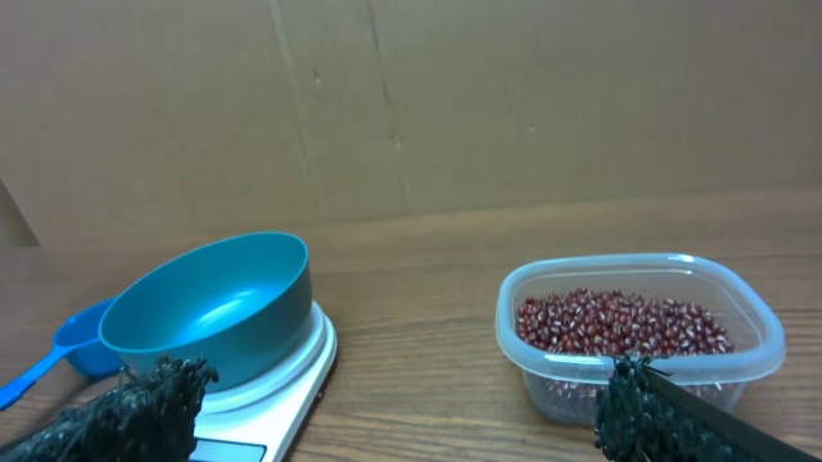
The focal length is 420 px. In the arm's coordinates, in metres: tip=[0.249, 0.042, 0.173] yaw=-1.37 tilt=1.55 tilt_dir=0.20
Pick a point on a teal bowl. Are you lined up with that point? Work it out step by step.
Teal bowl: at (218, 307)
Spot straight below the gripper: below the image
Offset right in the image ~ -0.216 m
Offset up in the image ~ 0.264 m
Image right, in the arm's axes = (cos(yaw), sin(yaw)) = (cos(-1.37), sin(-1.37)) = (0.199, -0.980)
Image up, in the arm's axes = (-sin(yaw), cos(yaw)) = (0.980, 0.199)
Move = offset right * image right + offset up * image up = -0.216 * (0.199, -0.980) + 0.264 * (0.980, 0.199) = (0.216, 0.264) m
New position = tip + move = (0.249, 0.042) + (0.216, 0.264) = (0.465, 0.306) m
Length of the move = sqrt(0.216**2 + 0.264**2) = 0.341 m
Lined up (within 0.02 m)? 0.341 >= 0.02, so no
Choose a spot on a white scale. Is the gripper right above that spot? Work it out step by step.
White scale: at (252, 415)
Spot straight below the gripper: below the image
Offset right in the image ~ -0.147 m
Offset up in the image ~ 0.147 m
Image right, in the arm's axes = (cos(yaw), sin(yaw)) = (cos(-1.37), sin(-1.37)) = (0.199, -0.980)
Image up, in the arm's axes = (-sin(yaw), cos(yaw)) = (0.980, 0.199)
Move = offset right * image right + offset up * image up = -0.147 * (0.199, -0.980) + 0.147 * (0.980, 0.199) = (0.115, 0.173) m
New position = tip + move = (0.249, 0.042) + (0.115, 0.173) = (0.364, 0.215) m
Length of the move = sqrt(0.115**2 + 0.173**2) = 0.208 m
Lined up (within 0.02 m)? 0.208 >= 0.02, so no
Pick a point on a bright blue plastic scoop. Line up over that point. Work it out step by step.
Bright blue plastic scoop: at (78, 345)
Spot straight below the gripper: below the image
Offset right in the image ~ -0.343 m
Offset up in the image ~ 0.233 m
Image right, in the arm's axes = (cos(yaw), sin(yaw)) = (cos(-1.37), sin(-1.37)) = (0.199, -0.980)
Image up, in the arm's axes = (-sin(yaw), cos(yaw)) = (0.980, 0.199)
Move = offset right * image right + offset up * image up = -0.343 * (0.199, -0.980) + 0.233 * (0.980, 0.199) = (0.160, 0.383) m
New position = tip + move = (0.249, 0.042) + (0.160, 0.383) = (0.409, 0.425) m
Length of the move = sqrt(0.160**2 + 0.383**2) = 0.415 m
Lined up already (within 0.02 m)? 0.415 >= 0.02, so no
